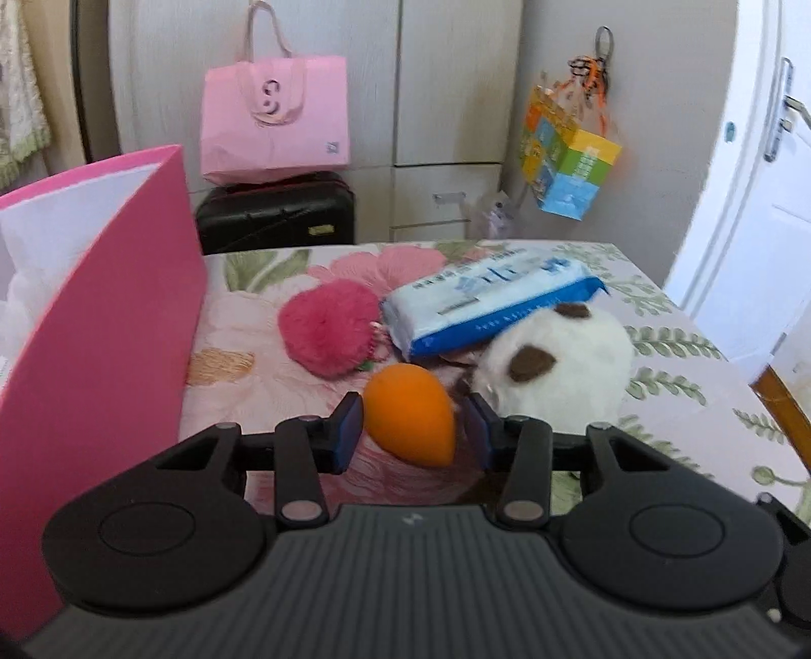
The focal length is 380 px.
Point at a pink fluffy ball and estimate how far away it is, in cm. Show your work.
Position in the image: (328, 327)
Opposite edges: (286, 352), (380, 307)
Size in pixels = sqrt((380 - 286)^2 + (352 - 307)^2) = 104 px
Actual size: about 5.8 cm
Distance = focal length * actual size / size in pixels = 380 * 5.8 / 104 = 21.2 cm
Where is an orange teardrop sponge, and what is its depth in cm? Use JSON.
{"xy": [409, 413], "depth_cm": 15.3}
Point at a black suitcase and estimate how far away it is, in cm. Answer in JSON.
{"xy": [277, 213], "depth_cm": 69.9}
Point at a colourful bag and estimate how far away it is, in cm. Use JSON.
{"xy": [570, 152], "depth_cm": 61.3}
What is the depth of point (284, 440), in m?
0.09
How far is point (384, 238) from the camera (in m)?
1.09
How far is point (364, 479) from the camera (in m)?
0.16
